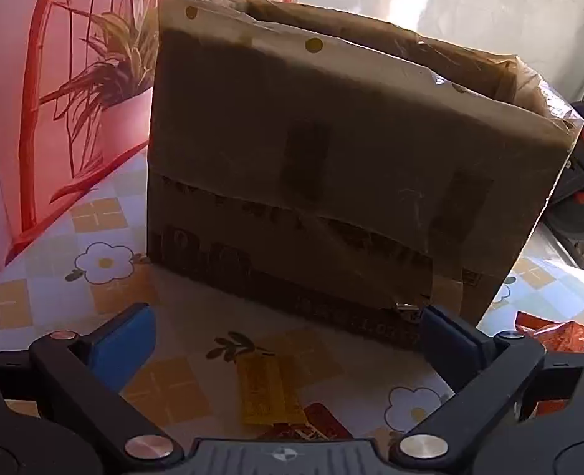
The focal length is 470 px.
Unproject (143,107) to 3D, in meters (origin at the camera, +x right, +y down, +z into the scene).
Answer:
(-0.202, -0.174, 0.594)

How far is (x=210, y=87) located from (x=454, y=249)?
202 mm

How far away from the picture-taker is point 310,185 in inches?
12.54

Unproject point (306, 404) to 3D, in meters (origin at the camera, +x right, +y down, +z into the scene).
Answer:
(0.011, 0.123, 0.329)

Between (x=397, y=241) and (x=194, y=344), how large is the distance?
172 millimetres

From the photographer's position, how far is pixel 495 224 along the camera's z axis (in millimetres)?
299

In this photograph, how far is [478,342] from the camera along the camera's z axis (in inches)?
4.12

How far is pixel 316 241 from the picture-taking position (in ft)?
1.129

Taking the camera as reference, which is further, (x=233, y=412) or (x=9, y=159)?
(x=9, y=159)

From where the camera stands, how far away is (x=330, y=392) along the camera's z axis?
341 mm

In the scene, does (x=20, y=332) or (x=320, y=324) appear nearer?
(x=20, y=332)

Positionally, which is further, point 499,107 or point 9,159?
point 9,159

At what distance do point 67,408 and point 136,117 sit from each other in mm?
568

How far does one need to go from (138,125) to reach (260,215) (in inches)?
13.39

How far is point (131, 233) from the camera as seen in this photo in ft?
1.441

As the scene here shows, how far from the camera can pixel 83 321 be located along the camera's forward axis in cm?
34.4

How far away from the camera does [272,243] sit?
0.357 meters

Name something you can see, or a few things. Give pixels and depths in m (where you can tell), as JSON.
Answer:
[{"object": "small yellow sachet", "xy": [264, 389], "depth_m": 0.325}, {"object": "open brown cardboard box", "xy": [345, 165], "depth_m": 0.302}, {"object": "red wire chair", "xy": [29, 100]}, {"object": "small red sachet", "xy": [314, 427], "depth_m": 0.313}]
